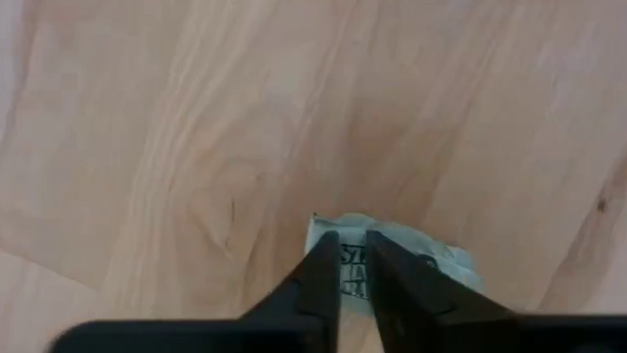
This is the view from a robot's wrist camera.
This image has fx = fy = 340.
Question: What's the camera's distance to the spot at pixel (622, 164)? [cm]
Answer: 10.3 cm

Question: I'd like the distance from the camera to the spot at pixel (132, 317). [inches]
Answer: 4.8 in

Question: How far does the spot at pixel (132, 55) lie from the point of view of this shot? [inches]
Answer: 4.4 in

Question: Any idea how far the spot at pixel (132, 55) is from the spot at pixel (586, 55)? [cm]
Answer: 14.0 cm

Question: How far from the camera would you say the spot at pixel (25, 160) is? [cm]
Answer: 11.8 cm

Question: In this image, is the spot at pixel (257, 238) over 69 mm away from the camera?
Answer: Yes

